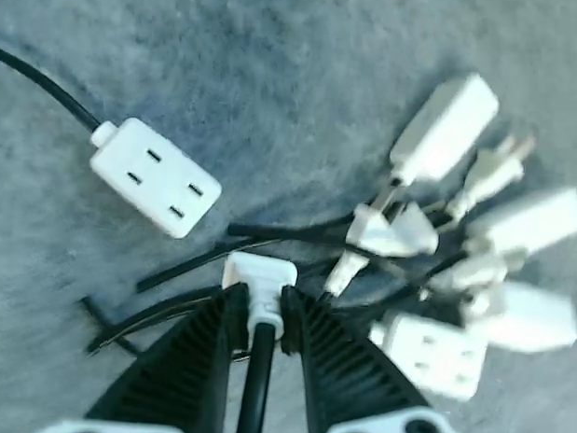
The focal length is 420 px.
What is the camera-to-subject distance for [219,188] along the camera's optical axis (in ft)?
0.596

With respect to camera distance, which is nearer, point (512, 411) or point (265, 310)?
point (265, 310)

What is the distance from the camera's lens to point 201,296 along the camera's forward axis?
0.640ft

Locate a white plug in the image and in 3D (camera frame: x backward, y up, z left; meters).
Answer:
[259, 278], at (-0.137, -0.020, 0.009)

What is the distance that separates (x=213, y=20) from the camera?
0.654 feet

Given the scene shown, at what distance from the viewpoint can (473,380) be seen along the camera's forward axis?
0.648ft

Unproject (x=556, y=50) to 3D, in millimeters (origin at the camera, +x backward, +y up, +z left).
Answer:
(-224, 90, -145)

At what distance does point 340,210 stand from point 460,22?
11.5cm

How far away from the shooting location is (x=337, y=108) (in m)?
0.208

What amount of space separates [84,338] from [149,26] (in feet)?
0.472

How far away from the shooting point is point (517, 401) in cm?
23.3

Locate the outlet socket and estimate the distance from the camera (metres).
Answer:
[157,176], 0.176 metres

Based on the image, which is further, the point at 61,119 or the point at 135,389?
the point at 61,119

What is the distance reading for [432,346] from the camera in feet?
0.644

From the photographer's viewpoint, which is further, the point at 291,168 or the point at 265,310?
the point at 291,168

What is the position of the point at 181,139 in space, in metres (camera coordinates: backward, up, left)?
(-0.197, 0.036, 0.050)

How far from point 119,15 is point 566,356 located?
29.6 centimetres

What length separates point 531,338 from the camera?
0.196 m

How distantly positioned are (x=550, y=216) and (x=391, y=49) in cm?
11.1
